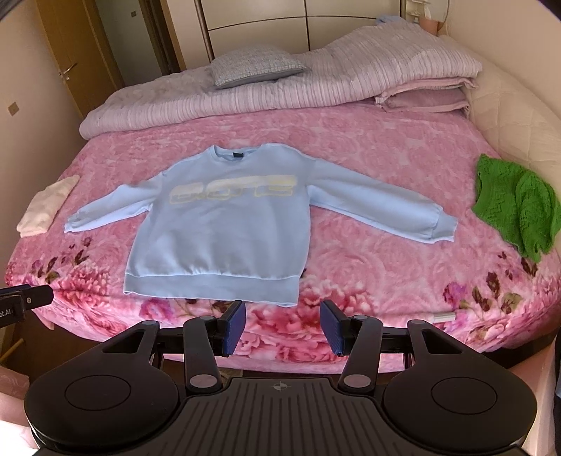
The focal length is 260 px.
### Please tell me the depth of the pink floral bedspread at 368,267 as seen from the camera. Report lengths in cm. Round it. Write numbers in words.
fifty-one centimetres

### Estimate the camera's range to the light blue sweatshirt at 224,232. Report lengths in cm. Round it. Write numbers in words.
sixty-one centimetres

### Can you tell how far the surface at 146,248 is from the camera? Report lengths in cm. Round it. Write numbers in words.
sixty-one centimetres

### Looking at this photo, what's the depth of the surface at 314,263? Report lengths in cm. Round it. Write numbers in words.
fifty-four centimetres

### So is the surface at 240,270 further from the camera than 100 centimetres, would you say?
nope

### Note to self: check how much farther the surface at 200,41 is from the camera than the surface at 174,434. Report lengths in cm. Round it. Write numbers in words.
one hundred sixty-nine centimetres

